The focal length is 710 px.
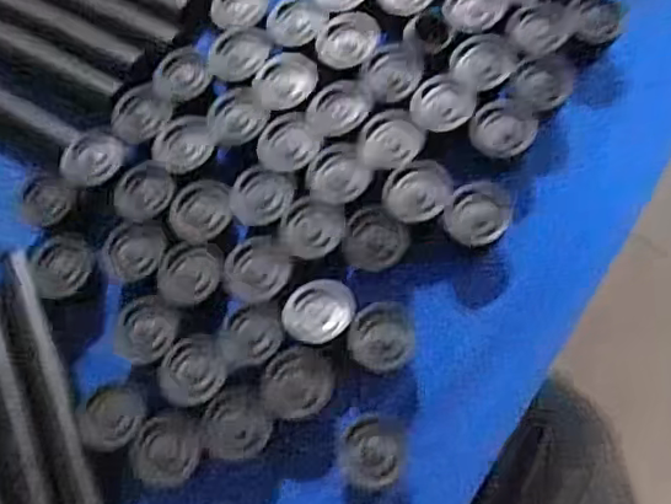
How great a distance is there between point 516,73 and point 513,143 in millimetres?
49

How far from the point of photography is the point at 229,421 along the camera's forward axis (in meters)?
0.368

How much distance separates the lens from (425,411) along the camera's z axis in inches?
15.03

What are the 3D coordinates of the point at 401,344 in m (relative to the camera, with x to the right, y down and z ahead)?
(0.034, 0.049, 0.374)

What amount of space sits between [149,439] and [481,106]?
26.1 centimetres

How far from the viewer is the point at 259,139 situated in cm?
42.1

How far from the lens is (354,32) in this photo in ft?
1.440

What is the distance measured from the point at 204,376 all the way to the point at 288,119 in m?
0.157

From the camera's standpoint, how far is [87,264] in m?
0.408

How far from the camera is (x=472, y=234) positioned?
392 mm

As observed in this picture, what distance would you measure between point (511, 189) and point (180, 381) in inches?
8.33

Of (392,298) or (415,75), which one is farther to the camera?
(415,75)

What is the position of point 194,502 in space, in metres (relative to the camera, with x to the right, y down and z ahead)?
(-0.075, 0.133, 0.378)

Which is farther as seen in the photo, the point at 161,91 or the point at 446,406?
the point at 161,91

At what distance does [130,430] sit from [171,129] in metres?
0.176

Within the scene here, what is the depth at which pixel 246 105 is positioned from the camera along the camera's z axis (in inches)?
16.91

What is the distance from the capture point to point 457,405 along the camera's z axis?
1.268ft

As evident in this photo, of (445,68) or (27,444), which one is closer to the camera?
(27,444)

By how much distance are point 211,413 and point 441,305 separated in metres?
0.136

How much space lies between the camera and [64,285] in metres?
0.407

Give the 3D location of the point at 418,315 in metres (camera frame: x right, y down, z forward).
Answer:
(0.045, 0.034, 0.384)
